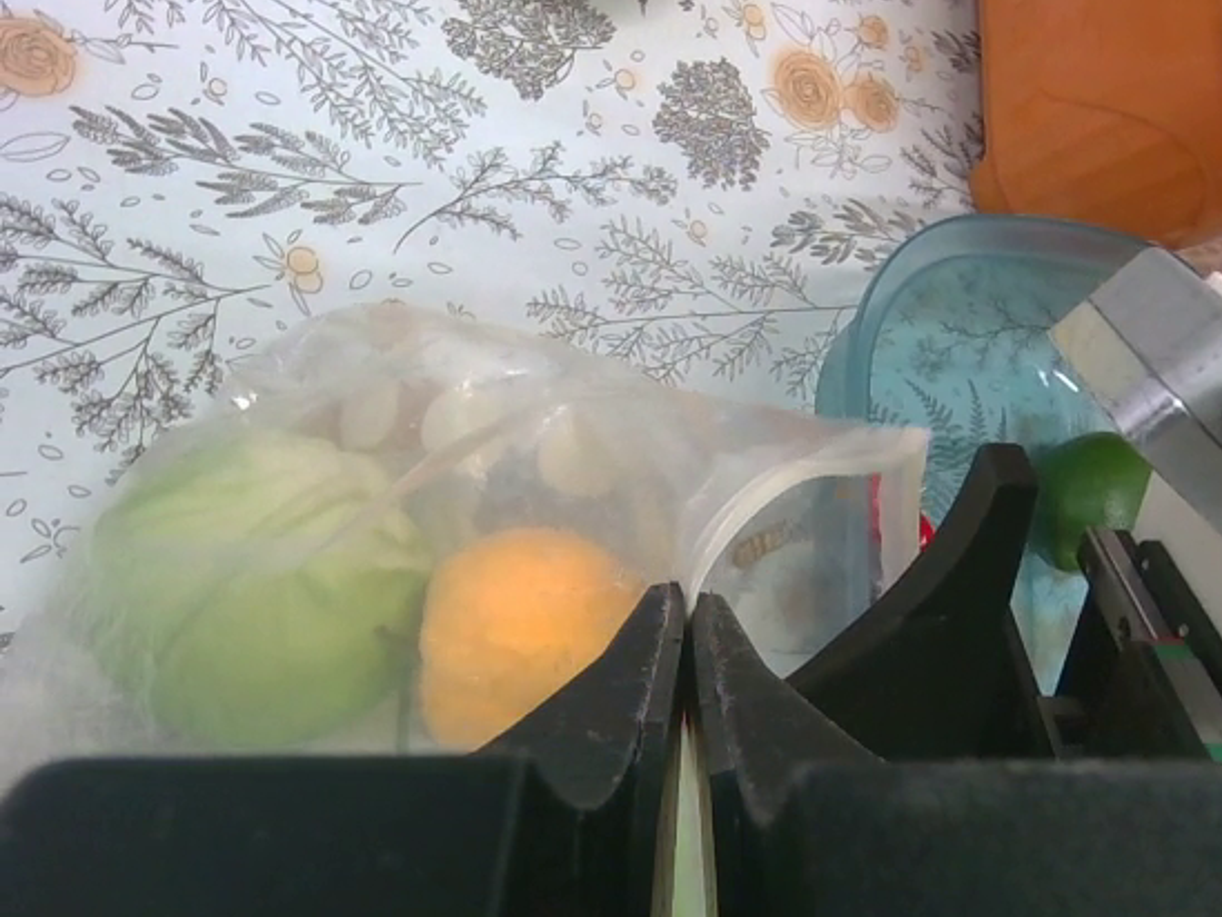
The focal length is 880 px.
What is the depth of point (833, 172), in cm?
43.4
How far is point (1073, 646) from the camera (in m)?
0.223
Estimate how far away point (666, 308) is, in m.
0.391
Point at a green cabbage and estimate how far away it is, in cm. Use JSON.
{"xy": [254, 622], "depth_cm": 23.9}
